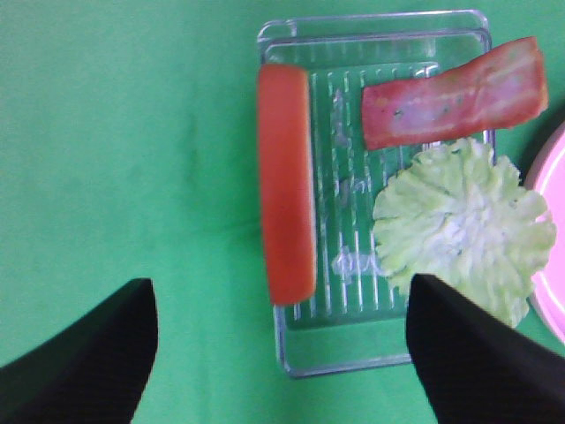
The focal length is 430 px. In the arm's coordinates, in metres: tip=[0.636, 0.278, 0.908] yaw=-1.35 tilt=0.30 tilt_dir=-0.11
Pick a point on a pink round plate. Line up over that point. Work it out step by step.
Pink round plate: pixel (546, 176)
Going straight down, the gripper lands at: (265, 265)
Offset right in the picture ≈ 0.186 m
Offset up in the picture ≈ 0.033 m
Picture right, in the arm's axes = (cos(yaw), sin(yaw)) = (cos(-1.35), sin(-1.35)) = (0.219, -0.976)
Picture up, in the arm's axes = (-sin(yaw), cos(yaw)) = (0.976, 0.219)
Move = offset right · picture right + offset up · picture up = 0.186 · (0.219, -0.976) + 0.033 · (0.976, 0.219) = (0.073, -0.174) m
Goal = tip + move = (0.636, 0.278) + (0.073, -0.174) = (0.709, 0.104) m
Length of the move = √(0.073² + (-0.174)²) = 0.189 m
Lined up already (within 0.02 m)? 0.189 ≥ 0.02, so no
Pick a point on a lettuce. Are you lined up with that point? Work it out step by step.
Lettuce: pixel (455, 216)
Going straight down, the gripper lands at: (265, 265)
Offset right in the picture ≈ 0.131 m
Offset up in the picture ≈ 0.005 m
Picture right, in the arm's axes = (cos(yaw), sin(yaw)) = (cos(-1.35), sin(-1.35)) = (0.219, -0.976)
Picture up, in the arm's axes = (-sin(yaw), cos(yaw)) = (0.976, 0.219)
Move = offset right · picture right + offset up · picture up = 0.131 · (0.219, -0.976) + 0.005 · (0.976, 0.219) = (0.034, -0.127) m
Goal = tip + move = (0.636, 0.278) + (0.034, -0.127) = (0.670, 0.151) m
Length of the move = √(0.034² + (-0.127)²) = 0.131 m
Lined up (within 0.02 m)? 0.131 ≥ 0.02, so no
